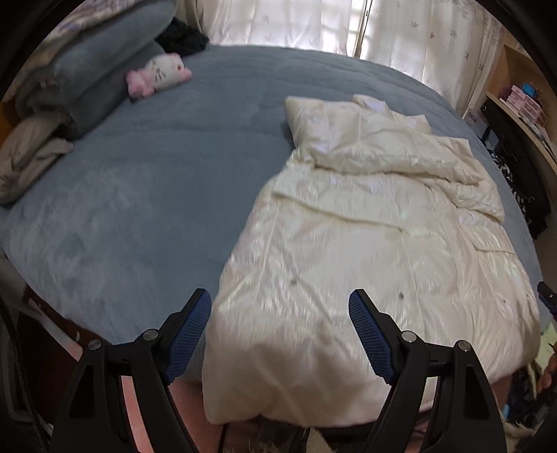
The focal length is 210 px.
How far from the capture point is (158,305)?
0.207 m

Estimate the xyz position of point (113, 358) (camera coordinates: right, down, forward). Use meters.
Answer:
(-0.062, 0.046, 0.053)

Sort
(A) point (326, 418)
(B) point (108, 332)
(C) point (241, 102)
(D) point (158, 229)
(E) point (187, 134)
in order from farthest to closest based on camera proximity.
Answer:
(C) point (241, 102) → (E) point (187, 134) → (D) point (158, 229) → (B) point (108, 332) → (A) point (326, 418)

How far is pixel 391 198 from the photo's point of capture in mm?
267

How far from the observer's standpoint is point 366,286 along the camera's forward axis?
18.5cm

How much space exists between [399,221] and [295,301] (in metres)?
0.175

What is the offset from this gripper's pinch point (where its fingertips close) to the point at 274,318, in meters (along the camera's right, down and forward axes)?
(-0.001, 0.030, 0.030)

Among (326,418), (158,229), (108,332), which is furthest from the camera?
(158,229)

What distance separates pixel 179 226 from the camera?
26.1 centimetres

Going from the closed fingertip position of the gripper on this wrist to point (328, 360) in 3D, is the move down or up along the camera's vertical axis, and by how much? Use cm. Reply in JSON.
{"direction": "down", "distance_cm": 6.1}

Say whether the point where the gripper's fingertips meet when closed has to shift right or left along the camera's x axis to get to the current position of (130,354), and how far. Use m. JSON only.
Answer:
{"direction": "left", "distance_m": 0.052}

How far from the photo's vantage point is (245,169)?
329 millimetres

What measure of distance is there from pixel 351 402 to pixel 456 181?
0.412 metres

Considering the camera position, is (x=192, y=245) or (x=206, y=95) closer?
(x=192, y=245)

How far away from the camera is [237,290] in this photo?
0.174 meters

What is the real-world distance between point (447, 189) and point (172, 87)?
2.681 ft

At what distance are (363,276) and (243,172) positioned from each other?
0.236 meters

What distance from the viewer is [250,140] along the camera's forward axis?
0.376 metres

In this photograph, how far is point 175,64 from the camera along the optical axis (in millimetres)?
489

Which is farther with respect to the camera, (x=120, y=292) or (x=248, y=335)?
(x=120, y=292)

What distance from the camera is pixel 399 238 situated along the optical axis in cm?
22.6

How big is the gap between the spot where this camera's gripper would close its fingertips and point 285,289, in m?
0.050

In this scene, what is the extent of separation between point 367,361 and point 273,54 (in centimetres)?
112.3

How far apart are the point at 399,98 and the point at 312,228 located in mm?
764

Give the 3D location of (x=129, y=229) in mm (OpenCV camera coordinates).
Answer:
(-210, -11, 252)

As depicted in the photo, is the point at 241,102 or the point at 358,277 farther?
the point at 241,102

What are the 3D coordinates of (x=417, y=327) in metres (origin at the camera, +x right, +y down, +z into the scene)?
(0.134, 0.086, 0.158)
